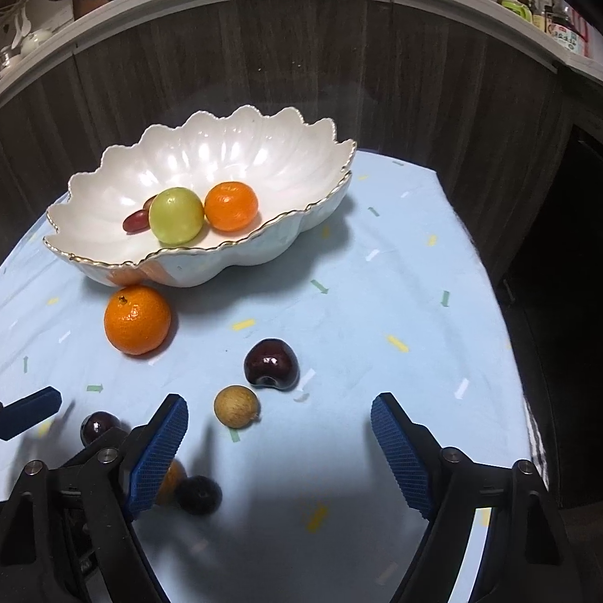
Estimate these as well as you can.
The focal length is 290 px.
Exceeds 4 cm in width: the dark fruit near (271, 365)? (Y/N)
N

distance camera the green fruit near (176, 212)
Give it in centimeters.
20.4 cm

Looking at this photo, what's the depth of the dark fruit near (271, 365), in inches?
5.9 in

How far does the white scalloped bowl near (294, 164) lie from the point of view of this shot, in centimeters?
27.0 cm

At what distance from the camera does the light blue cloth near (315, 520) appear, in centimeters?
11.6 cm

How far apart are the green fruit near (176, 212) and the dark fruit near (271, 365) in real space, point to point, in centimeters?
14.3 cm

